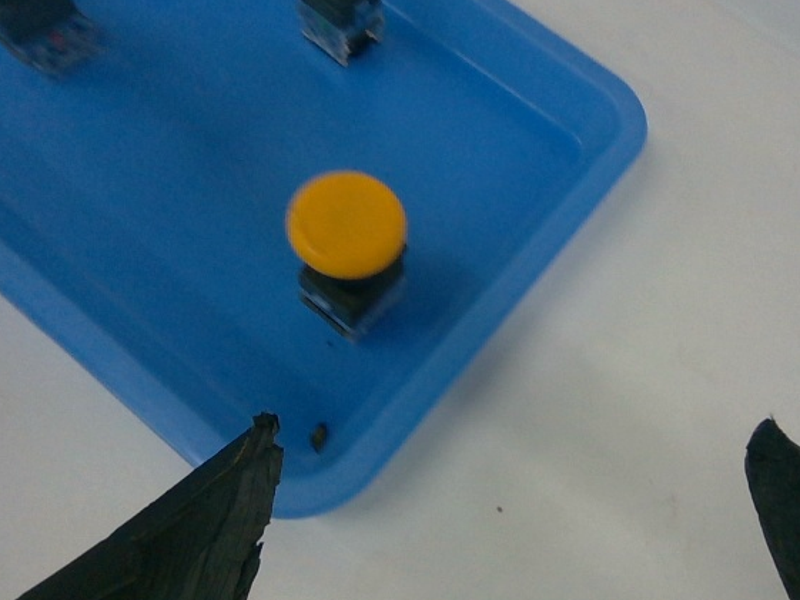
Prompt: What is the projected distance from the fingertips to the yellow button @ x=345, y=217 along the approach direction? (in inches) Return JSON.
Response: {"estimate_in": 4.0}

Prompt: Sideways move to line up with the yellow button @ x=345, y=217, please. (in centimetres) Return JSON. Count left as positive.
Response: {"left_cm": 4.9}

